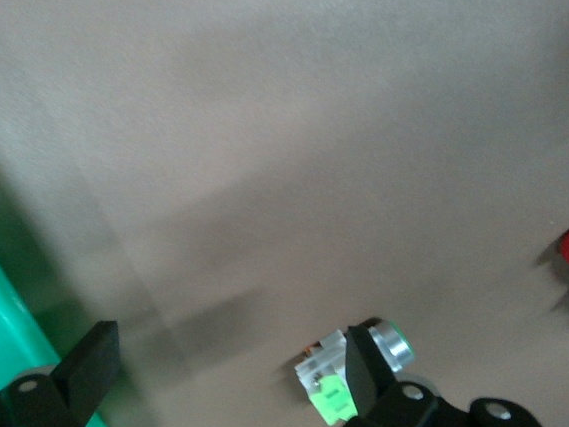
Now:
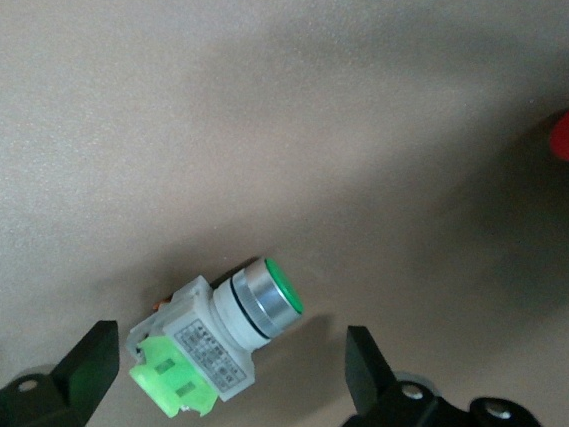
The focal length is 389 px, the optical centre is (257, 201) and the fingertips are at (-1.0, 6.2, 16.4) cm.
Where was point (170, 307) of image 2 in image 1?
[327, 353]
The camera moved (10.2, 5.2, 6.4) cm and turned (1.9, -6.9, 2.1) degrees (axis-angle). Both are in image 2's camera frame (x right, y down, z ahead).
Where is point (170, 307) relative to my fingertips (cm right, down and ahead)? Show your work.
Same point in image 1: (327, 353)
Lens distortion: small
Corrected for the turn = (327, 353) rotated by (-1.9, 6.9, -2.1) degrees = (384, 369)
Disparity in x = 384 − 170 = 214 px
Pixels from centre = 384 − 257 = 127 px
Depth = (focal length × move right − pixels from centre × move ahead) / disparity = (389 × 10.2 − 127 × 6.4) / 214 = (3967.8 − 812.8) / 214 = 3155 / 214 = 14.7 cm
Right of the camera = (x − centre x) × depth / focal length = (170 − 257) × 14.7 / 389 = -3.3 cm
Down from the camera = (y − centre y) × depth / focal length = (307 − 201) × 14.7 / 389 = 4.0 cm
From the fingertips = (right, down, depth) − fingertips = (-3.3, 4.0, 14.7) − (-1.0, 6.2, 16.4) = (-2.3, -2.2, -1.7) cm
If I closed now, would that point be between the fingertips? no
